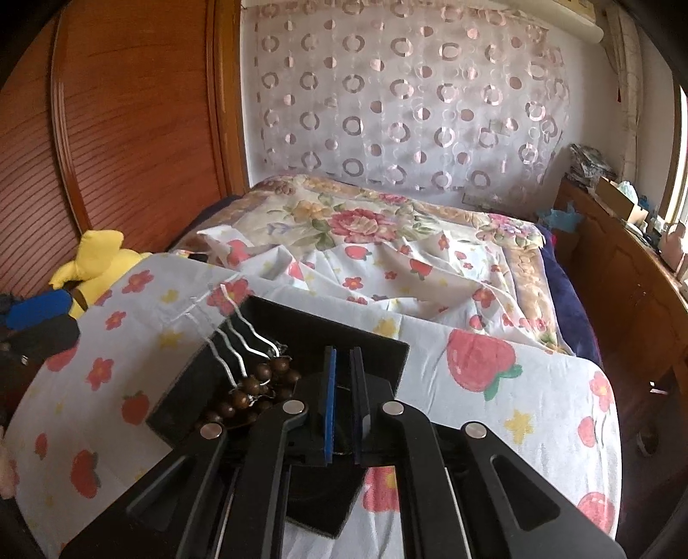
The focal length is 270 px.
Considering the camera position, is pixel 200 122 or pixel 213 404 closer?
pixel 213 404

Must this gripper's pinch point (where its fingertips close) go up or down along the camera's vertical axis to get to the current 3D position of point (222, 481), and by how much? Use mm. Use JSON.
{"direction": "down", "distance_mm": 17}

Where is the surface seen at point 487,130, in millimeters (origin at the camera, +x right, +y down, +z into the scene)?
(942, -1045, 1307)

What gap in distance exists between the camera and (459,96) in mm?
1230

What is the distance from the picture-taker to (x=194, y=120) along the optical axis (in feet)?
2.522

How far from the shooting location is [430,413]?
0.591 feet

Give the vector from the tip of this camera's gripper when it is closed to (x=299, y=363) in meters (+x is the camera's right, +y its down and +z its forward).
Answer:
(-0.035, 0.020, 0.066)

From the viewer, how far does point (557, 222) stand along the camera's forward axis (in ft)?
3.723

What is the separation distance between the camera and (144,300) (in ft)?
0.870

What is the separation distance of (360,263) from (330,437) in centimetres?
70.3

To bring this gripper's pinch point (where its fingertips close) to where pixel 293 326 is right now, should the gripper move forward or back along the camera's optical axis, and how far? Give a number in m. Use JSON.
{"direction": "forward", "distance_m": 0.059}

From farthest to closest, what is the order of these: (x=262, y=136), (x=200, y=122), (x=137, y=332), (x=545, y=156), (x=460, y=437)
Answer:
1. (x=262, y=136)
2. (x=545, y=156)
3. (x=200, y=122)
4. (x=137, y=332)
5. (x=460, y=437)

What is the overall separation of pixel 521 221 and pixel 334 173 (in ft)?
4.407

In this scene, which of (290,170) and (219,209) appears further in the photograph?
(290,170)

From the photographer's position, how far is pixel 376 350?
0.166 metres

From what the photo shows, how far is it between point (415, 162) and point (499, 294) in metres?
1.356

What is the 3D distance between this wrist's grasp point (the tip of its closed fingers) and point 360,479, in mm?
60

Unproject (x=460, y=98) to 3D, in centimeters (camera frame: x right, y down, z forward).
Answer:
(74.9, -121.8, 123.5)

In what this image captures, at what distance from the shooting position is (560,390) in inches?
7.05

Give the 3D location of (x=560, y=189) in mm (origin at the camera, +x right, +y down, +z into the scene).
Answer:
(1552, -719, 1308)

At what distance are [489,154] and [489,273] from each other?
3.938ft

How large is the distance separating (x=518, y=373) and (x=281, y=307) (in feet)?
0.721

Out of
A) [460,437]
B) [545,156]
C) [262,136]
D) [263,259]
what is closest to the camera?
[460,437]

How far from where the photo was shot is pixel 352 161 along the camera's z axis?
1746 millimetres

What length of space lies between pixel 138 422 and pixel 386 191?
6.342 ft

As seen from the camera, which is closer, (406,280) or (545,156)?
(406,280)

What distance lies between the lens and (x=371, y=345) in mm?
167
